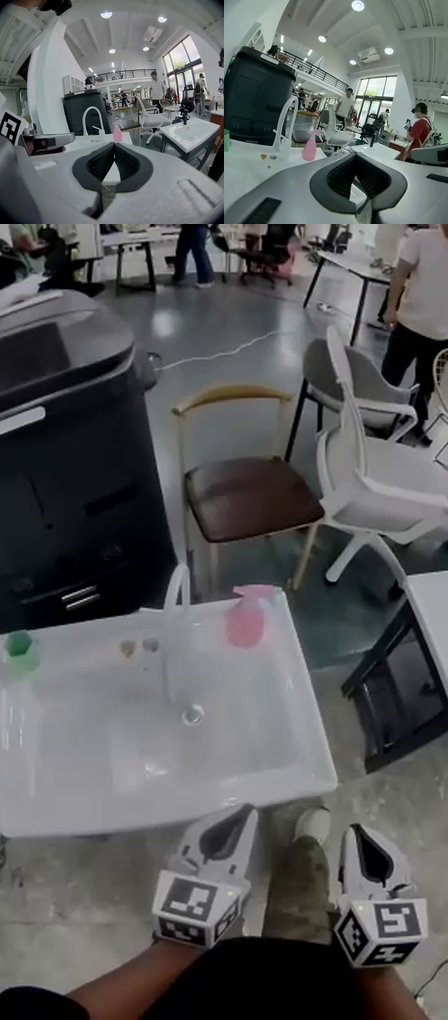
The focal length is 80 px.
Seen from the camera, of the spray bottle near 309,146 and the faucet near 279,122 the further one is the spray bottle.
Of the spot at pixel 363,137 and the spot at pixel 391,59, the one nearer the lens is the spot at pixel 363,137.
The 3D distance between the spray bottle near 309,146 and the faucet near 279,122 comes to 0.31 m.
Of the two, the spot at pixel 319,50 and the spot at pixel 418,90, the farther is the spot at pixel 319,50.
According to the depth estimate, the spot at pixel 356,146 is 0.86 m from the camera.
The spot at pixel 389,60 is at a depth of 4.10 m.
